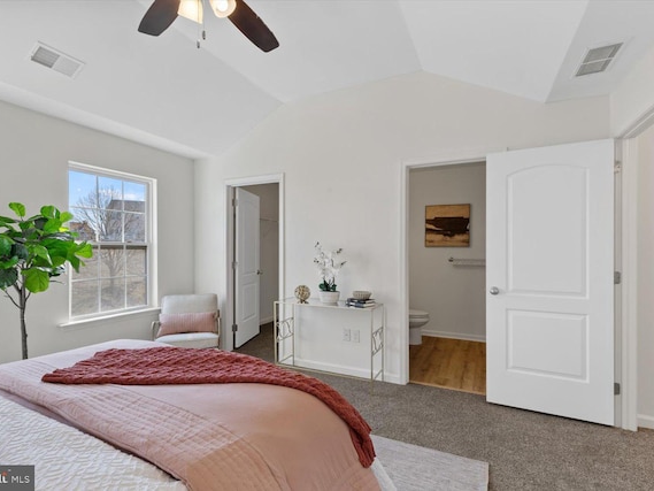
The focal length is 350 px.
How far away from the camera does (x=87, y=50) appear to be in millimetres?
2438

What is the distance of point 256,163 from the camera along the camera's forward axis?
394 centimetres

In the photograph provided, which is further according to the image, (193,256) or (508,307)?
(193,256)

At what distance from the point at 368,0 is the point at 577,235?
214 cm

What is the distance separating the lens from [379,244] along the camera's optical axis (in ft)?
10.8

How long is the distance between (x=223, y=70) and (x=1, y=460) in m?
3.03

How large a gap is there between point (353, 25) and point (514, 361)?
2.76 m

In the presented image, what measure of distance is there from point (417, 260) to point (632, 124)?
10.0 ft

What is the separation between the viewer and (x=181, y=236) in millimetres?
4245

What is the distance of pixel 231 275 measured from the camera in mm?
4268

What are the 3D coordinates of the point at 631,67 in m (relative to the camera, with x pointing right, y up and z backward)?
(1.89, 1.11, -2.22)

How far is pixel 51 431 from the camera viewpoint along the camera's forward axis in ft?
3.44

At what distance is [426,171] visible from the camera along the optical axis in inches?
195

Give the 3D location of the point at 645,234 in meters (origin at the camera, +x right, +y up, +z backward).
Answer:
(2.18, 0.08, -2.44)

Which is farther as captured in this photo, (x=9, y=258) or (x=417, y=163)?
(x=417, y=163)

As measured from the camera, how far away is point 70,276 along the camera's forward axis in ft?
10.5

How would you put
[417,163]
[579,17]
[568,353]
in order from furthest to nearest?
[417,163], [568,353], [579,17]

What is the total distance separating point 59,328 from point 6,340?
38 cm

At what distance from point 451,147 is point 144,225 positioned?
10.8 feet

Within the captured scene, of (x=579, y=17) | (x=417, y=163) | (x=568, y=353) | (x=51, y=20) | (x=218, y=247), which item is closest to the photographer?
(x=579, y=17)

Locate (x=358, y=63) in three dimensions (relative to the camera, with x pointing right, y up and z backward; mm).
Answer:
(264, 1547, -3015)

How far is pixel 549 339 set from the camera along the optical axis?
8.58 ft
